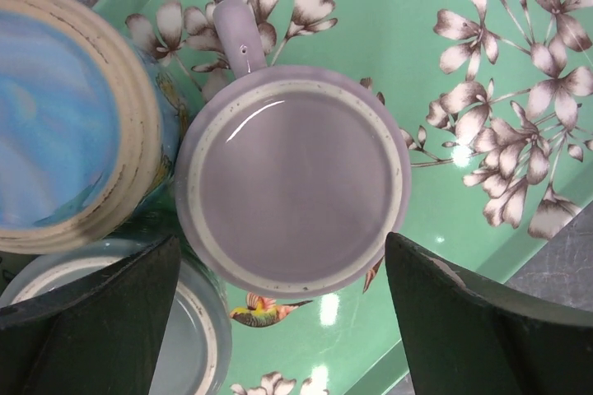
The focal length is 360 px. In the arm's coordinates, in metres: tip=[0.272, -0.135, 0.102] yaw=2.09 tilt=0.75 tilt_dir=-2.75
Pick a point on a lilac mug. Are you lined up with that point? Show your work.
Lilac mug: at (293, 180)
Where the gripper would land if it went straight down: (279, 240)
Gap right in the picture ~ 0.005 m
Gap up in the picture ~ 0.026 m
Picture right, in the arm's axes = (cos(yaw), sin(yaw)) = (cos(2.09), sin(2.09)) = (-0.496, 0.868)
Picture up, in the arm's axes = (-sin(yaw), cos(yaw)) = (-0.868, -0.496)
Move = gap right * picture right + gap up * picture up = 0.005 * (-0.496, 0.868) + 0.026 * (-0.868, -0.496) = (-0.025, -0.009) m
New position = tip + move = (0.272, -0.135) + (-0.025, -0.009) = (0.247, -0.144) m
Distance to move = sqrt((-0.025)**2 + (-0.009)**2) = 0.027 m
Lined up (within 0.02 m)? 0.027 >= 0.02, so no
